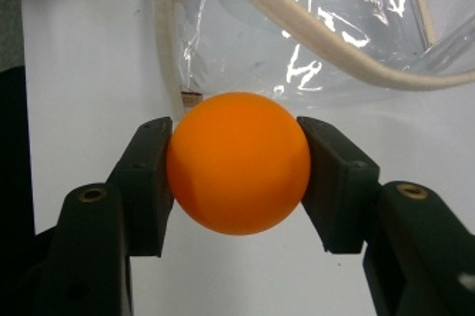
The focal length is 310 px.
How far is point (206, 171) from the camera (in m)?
0.087
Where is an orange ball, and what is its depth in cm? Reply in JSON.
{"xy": [238, 161], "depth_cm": 8.6}
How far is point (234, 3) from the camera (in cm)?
31.1
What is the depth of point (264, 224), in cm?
9.0
